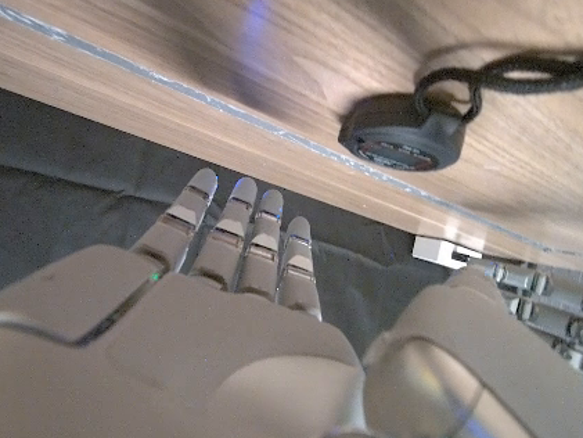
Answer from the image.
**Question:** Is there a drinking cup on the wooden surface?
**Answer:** No, there isn't.

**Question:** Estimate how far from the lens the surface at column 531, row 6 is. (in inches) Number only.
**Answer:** 3.5

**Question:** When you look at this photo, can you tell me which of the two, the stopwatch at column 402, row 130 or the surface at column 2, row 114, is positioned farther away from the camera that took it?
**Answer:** surface at column 2, row 114

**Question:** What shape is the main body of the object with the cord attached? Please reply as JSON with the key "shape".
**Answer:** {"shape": "round"}

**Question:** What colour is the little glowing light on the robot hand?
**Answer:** Green

